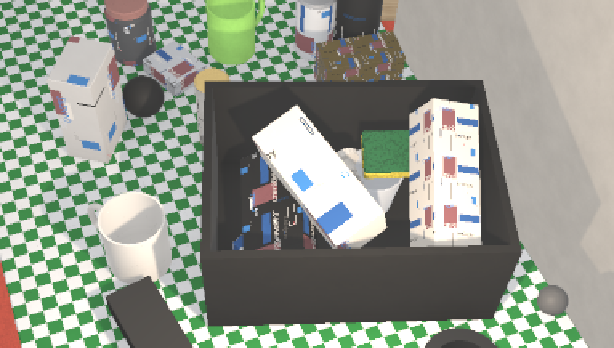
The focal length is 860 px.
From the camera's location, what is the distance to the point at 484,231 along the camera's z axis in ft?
3.909

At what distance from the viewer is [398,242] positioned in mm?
1267

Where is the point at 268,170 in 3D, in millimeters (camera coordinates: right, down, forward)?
(-54, -4, 1216)

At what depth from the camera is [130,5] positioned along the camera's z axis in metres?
1.400

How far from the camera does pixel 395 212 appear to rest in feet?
4.272

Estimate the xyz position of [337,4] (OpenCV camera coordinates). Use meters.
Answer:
(0.051, -0.278, 1.436)

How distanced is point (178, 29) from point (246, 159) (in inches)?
15.61

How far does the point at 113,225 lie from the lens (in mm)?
1210

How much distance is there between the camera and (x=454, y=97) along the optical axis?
1.258 metres

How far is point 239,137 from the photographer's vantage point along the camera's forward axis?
1.302 metres

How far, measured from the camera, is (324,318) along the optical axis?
1168mm

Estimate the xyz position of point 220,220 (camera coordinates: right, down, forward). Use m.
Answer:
(-0.129, 0.070, 1.279)

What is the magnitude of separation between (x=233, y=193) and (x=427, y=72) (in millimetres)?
1052

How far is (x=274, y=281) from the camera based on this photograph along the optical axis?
108.6 cm
